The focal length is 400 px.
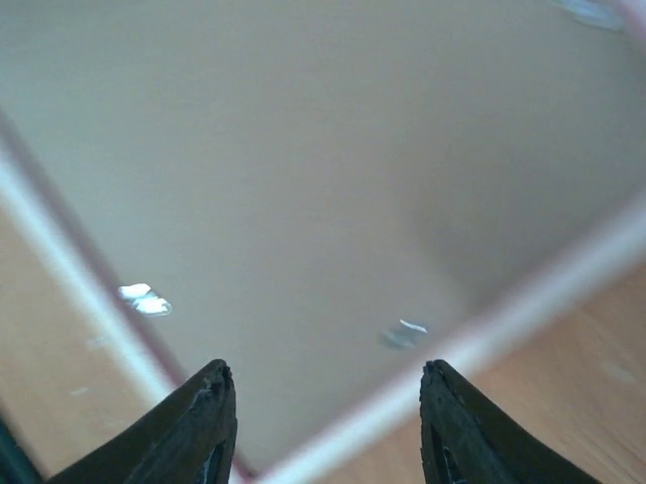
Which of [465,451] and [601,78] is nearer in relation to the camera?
[465,451]

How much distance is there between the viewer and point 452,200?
0.707 ft

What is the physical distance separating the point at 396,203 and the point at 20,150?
0.228 metres

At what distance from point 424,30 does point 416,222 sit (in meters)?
0.104

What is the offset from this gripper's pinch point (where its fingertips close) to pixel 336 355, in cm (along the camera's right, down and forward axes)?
(0.6, 3.3, 12.9)

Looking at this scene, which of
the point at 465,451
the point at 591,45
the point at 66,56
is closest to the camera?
the point at 465,451

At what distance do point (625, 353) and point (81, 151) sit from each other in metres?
0.328

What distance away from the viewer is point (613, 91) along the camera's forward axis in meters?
0.206

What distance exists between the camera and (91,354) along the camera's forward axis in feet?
0.787

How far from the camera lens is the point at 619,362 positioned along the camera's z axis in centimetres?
21.0

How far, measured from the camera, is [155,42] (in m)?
0.227

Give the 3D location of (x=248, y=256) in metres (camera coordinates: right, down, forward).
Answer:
(-0.042, 0.009, 0.227)

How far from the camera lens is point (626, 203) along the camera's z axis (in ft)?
0.680

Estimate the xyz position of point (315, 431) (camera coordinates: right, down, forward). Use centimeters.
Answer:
(-0.4, 11.0, 22.7)

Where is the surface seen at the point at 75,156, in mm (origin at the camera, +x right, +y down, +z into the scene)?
(-148, -50, 235)

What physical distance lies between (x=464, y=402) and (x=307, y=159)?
6.81 inches

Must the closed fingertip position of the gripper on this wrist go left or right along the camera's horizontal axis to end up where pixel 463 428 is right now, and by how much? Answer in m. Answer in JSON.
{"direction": "right", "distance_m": 0.022}

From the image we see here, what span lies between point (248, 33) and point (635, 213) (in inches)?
9.14

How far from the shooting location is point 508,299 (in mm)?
215

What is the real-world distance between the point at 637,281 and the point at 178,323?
0.256 m

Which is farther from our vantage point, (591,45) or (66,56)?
(66,56)

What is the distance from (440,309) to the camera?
0.218 m

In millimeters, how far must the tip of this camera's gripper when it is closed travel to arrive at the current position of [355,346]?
132

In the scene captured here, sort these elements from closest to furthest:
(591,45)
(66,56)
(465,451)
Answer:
(465,451) → (591,45) → (66,56)

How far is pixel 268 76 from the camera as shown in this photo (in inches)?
8.75

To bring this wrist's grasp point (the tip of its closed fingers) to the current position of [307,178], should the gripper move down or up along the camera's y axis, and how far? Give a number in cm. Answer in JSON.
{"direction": "up", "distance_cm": 6.7}
